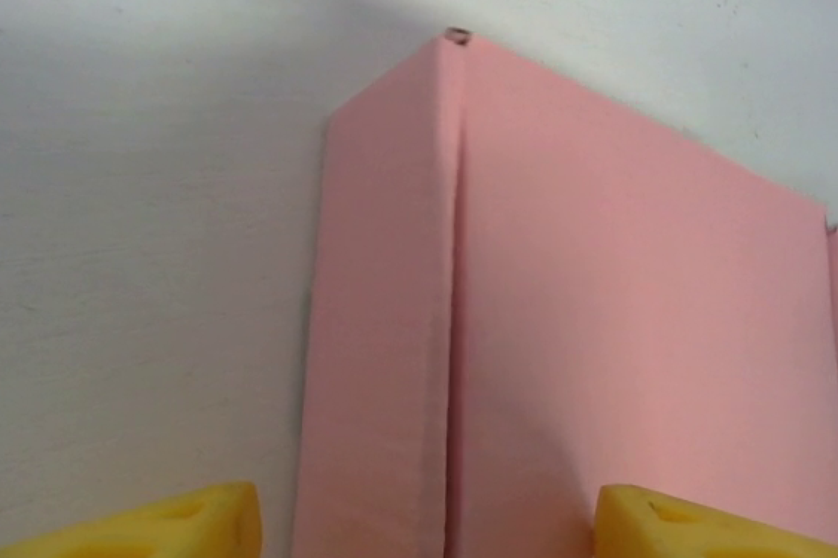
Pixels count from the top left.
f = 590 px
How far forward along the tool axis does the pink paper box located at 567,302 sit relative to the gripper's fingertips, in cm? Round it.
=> 2 centimeters
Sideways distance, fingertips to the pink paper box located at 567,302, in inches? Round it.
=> Right 1 inch
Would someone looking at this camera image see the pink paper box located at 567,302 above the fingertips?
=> Yes
